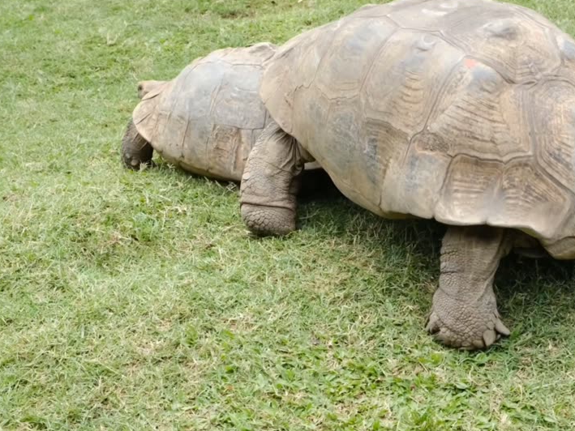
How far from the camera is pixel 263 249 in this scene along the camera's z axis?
349cm

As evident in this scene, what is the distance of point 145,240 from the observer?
365cm

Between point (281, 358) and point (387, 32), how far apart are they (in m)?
1.30

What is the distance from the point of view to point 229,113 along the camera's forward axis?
4064 millimetres

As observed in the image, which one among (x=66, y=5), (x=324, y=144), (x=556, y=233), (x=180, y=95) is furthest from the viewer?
(x=66, y=5)

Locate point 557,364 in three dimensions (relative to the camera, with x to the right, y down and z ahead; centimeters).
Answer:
(93, 52, 272)

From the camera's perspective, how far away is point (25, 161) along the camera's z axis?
16.3ft

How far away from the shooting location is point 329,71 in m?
3.20

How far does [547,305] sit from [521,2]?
391 cm

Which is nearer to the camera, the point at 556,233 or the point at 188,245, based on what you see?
the point at 556,233

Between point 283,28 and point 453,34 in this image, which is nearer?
point 453,34

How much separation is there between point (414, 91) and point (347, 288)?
83cm

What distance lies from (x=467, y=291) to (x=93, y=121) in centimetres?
358

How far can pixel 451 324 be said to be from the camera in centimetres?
281

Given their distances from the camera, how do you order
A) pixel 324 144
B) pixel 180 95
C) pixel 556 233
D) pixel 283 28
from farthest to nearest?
pixel 283 28 > pixel 180 95 > pixel 324 144 > pixel 556 233

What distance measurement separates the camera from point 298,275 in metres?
3.29

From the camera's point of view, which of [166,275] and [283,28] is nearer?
[166,275]

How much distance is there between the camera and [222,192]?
409 centimetres

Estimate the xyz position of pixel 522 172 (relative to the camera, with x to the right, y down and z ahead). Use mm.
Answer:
(786, -145, 2626)

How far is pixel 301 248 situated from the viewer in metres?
3.49

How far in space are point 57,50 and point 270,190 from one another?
392 centimetres

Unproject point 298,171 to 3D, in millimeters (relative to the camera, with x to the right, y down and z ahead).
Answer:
(53, -202, 3673)

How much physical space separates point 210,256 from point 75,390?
91 centimetres
